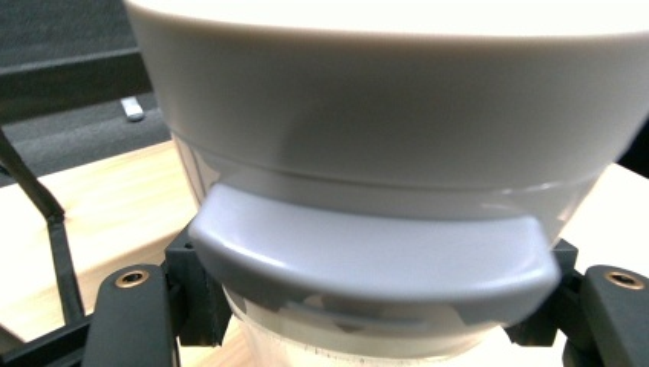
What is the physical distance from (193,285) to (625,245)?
16.33 inches

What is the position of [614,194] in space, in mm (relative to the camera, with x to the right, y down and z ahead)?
(337, 13, 383)

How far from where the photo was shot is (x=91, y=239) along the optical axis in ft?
0.987

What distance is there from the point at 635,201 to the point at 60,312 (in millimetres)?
579

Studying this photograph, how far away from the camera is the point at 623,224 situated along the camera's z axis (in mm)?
351

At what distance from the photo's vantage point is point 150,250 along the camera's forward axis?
0.296 meters

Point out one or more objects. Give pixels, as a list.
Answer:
- container (383, 138)

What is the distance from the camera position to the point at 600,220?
0.351 meters

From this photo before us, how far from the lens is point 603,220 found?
0.351 m

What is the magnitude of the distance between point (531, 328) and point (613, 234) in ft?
1.147

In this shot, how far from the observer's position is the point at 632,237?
0.337 metres

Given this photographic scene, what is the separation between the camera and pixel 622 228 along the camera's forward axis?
0.346 meters

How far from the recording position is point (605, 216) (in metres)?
0.357

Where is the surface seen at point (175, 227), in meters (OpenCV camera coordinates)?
(-0.142, 0.041, 0.316)
